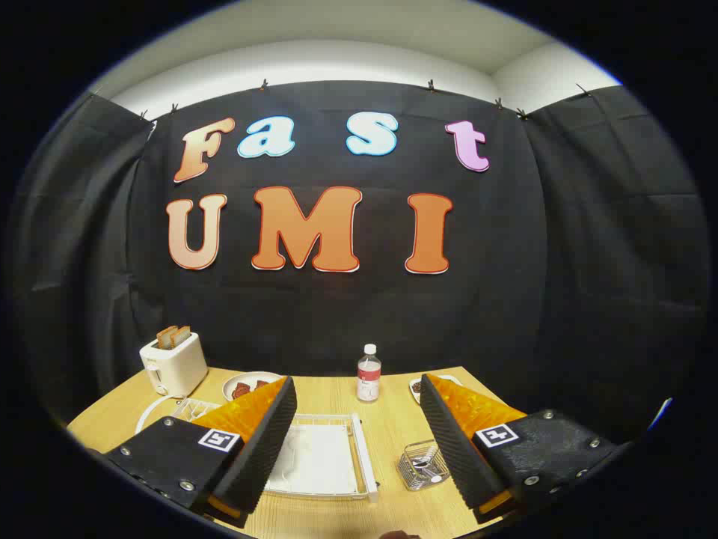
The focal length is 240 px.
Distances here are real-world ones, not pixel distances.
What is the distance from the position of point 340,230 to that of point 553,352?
0.94 m

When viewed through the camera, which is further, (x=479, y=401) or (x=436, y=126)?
(x=436, y=126)

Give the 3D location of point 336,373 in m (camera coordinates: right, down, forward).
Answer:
(-0.079, 0.415, 0.779)

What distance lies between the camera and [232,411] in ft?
0.29

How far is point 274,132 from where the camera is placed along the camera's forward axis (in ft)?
2.32

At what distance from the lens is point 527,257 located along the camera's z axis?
0.75 meters

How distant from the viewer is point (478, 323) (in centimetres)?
79.8

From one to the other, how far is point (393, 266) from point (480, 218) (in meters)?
0.38

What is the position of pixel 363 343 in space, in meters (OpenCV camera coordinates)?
(0.017, 0.279, 0.778)

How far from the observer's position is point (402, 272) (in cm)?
77.1

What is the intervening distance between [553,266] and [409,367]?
2.268ft

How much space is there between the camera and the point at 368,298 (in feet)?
2.53

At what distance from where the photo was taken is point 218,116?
682 millimetres

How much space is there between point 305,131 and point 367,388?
3.047ft

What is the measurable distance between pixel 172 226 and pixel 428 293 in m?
0.96

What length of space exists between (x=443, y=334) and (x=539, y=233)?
0.57 m

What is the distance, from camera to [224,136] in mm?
692

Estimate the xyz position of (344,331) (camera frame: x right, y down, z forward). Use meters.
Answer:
(-0.047, 0.230, 0.772)

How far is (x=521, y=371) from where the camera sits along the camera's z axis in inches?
29.83

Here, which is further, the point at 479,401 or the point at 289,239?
the point at 289,239

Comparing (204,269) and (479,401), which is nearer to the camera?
(479,401)
